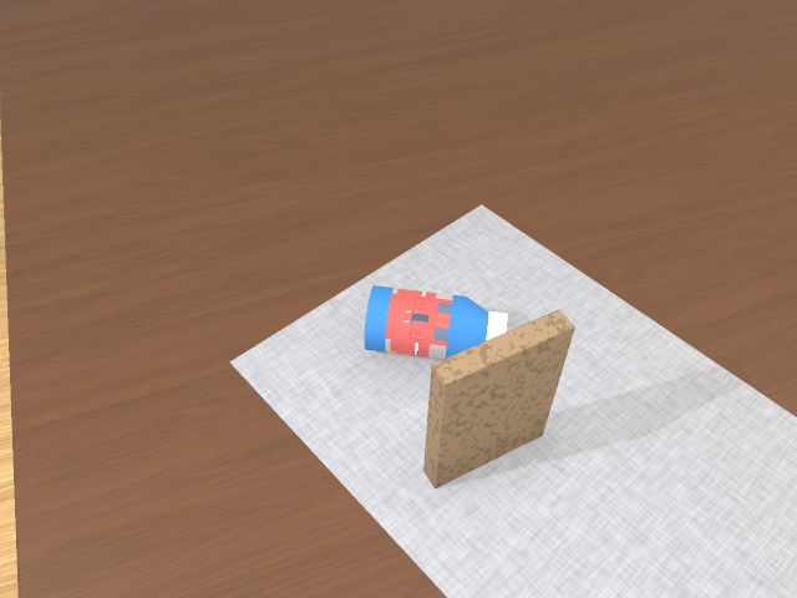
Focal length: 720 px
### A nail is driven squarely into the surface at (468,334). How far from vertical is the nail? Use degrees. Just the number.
55

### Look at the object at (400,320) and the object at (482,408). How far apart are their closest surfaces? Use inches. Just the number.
1.8

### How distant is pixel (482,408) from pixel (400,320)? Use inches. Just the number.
4.3

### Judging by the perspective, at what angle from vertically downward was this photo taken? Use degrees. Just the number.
42

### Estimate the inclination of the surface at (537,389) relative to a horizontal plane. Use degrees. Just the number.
90

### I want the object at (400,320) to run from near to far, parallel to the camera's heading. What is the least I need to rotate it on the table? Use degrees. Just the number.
82

